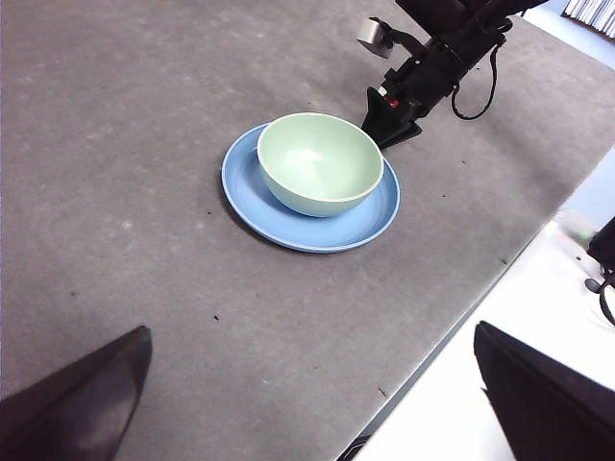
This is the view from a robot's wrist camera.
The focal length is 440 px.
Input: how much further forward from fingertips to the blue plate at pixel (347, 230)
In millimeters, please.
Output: Close to 332 mm.
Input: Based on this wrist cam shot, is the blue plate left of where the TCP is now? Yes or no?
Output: No
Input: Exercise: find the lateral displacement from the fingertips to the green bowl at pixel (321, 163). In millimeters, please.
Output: Maybe 7 mm to the right.
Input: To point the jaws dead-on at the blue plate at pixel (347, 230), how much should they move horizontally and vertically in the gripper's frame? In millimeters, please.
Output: Go 34 mm to the right and 92 mm down.
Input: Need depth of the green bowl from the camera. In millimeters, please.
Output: About 520 mm.
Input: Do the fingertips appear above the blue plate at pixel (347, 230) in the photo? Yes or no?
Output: No.
